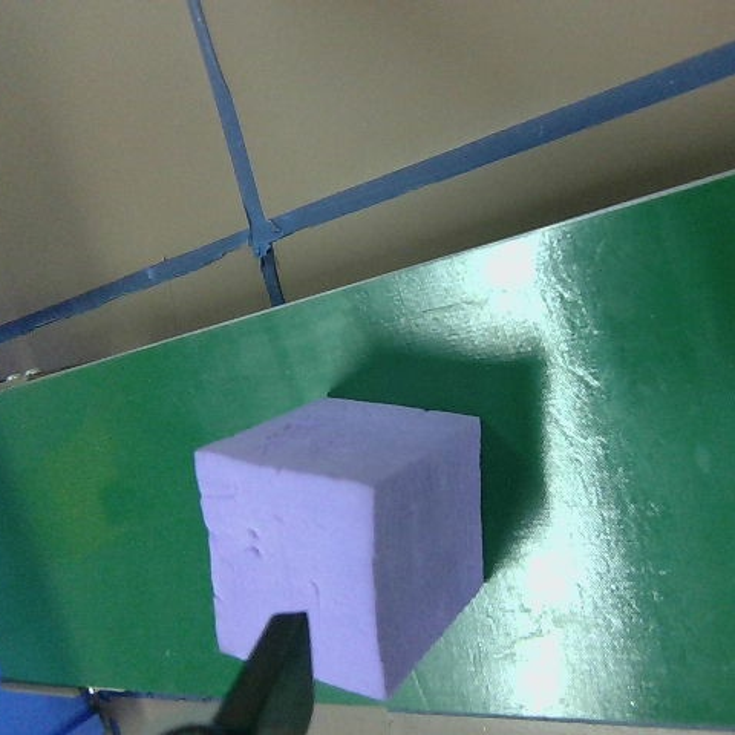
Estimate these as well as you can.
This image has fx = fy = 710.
true width of the purple block at <345, 538>	3 inches
distance camera to the purple block at <345, 538>	7 inches
